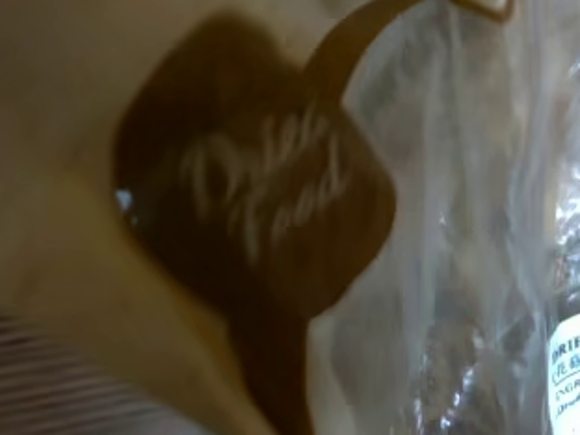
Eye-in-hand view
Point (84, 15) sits 15.1cm from the camera.
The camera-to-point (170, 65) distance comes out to 15.2cm.
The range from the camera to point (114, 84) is 15.3cm.
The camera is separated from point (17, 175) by 15.5cm.
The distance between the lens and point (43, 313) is 16.0cm.
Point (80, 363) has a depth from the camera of 16.3cm.
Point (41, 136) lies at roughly 15.4cm from the camera.
